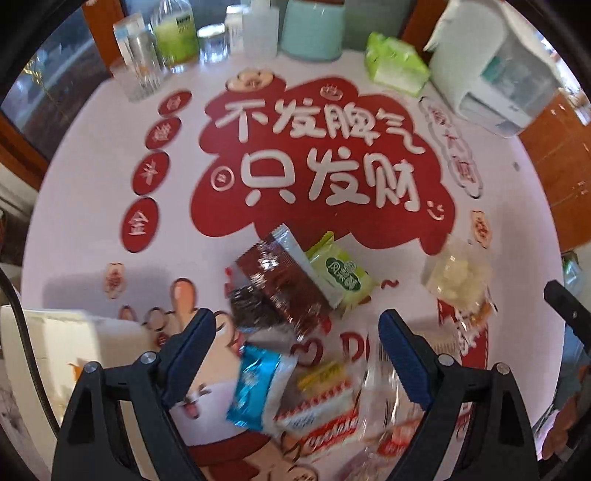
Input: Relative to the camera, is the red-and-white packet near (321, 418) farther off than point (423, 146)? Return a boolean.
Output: false
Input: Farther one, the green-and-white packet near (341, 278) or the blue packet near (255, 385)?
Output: the green-and-white packet
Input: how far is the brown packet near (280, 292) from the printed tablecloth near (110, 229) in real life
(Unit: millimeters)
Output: 208 millimeters
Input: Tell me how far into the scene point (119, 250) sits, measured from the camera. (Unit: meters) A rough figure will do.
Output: 0.19 meters
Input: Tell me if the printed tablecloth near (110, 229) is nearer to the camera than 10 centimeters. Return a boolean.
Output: false
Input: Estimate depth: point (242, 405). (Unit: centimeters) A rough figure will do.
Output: 15 centimeters
